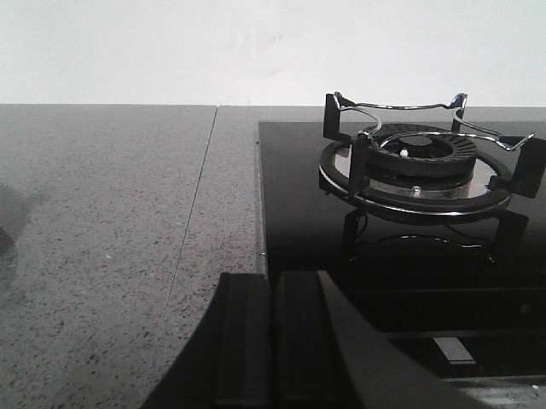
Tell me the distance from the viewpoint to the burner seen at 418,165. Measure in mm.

360 millimeters.

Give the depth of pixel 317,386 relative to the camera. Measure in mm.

69 millimeters.

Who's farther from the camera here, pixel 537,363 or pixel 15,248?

Pixel 15,248.

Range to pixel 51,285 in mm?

264 millimeters.

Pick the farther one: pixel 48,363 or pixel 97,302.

Pixel 97,302.

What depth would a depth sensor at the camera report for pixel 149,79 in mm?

633 millimeters.

